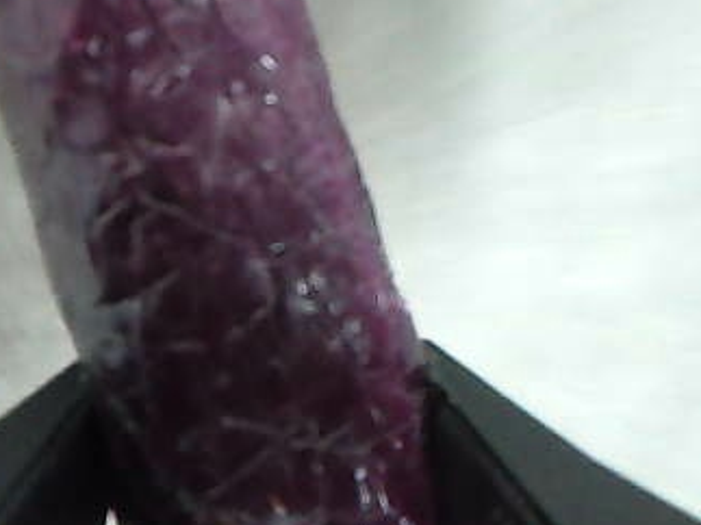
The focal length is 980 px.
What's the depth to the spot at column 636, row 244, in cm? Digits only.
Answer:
21
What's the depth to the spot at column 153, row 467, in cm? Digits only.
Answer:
10
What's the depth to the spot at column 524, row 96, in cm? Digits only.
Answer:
19
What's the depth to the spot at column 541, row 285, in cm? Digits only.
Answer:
20
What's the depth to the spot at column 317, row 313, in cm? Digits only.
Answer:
10
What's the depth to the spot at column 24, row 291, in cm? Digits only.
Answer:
17
